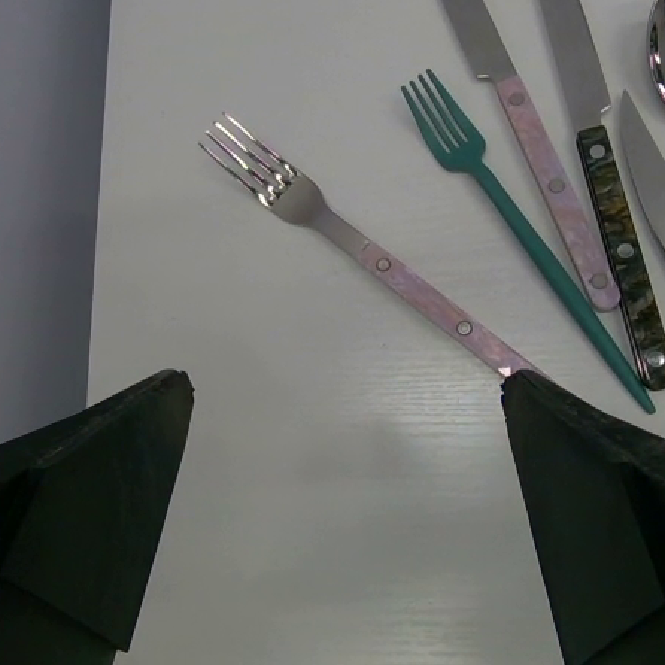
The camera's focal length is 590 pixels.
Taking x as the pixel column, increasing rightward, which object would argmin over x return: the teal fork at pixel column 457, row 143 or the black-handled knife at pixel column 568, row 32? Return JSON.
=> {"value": "the teal fork"}
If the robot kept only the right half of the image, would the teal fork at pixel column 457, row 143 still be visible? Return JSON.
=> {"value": "yes"}
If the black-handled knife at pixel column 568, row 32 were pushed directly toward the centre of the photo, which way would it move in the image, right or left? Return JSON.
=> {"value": "left"}
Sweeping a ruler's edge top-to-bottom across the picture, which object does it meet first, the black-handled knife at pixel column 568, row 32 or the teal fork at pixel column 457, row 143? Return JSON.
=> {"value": "the black-handled knife"}
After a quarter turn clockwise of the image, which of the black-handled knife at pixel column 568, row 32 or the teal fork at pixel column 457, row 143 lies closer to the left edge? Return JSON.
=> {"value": "the teal fork"}
